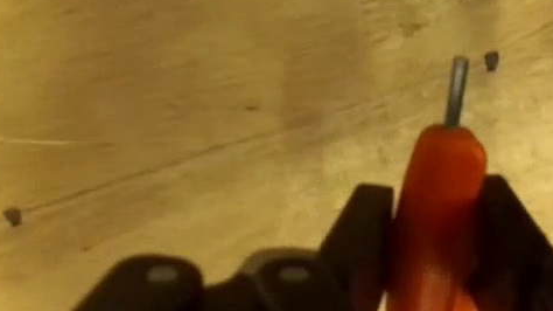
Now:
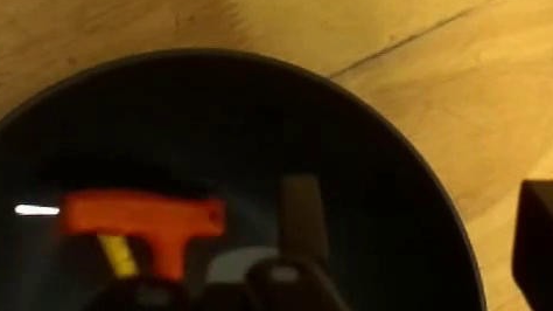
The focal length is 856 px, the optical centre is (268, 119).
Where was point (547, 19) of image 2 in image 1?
out of view
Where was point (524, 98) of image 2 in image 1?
out of view
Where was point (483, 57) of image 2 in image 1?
out of view
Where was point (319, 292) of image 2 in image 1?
on the gripper
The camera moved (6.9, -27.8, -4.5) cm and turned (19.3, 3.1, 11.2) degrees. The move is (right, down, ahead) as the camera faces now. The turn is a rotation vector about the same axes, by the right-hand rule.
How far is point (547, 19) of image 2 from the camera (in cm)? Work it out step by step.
Match in image 1: out of view, so can't triangulate
Estimated depth ~ 34.1 cm
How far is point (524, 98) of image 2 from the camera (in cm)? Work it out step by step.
Match in image 1: out of view, so can't triangulate
Estimated depth ~ 33.8 cm
